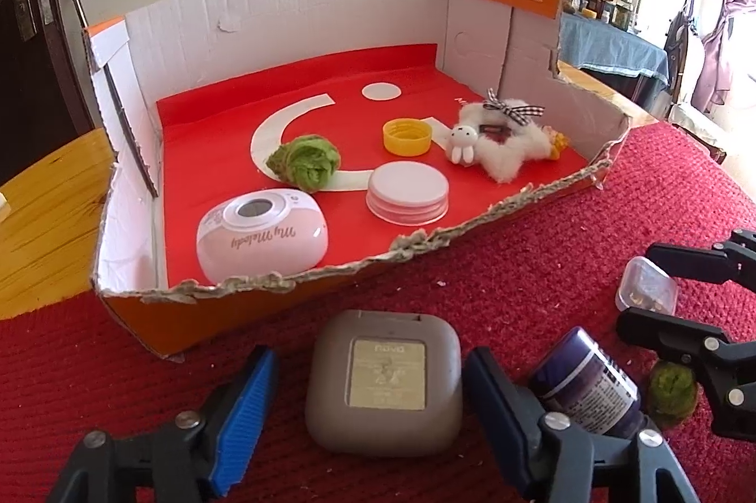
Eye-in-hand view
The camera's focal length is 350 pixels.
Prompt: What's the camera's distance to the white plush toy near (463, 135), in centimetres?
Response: 17.9 cm

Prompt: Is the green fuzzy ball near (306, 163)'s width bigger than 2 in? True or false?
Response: false

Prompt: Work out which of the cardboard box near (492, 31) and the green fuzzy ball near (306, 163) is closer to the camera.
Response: the green fuzzy ball

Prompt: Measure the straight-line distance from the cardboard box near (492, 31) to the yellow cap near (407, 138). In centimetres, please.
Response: 13.4 cm

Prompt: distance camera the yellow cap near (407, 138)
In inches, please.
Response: 8.3 in

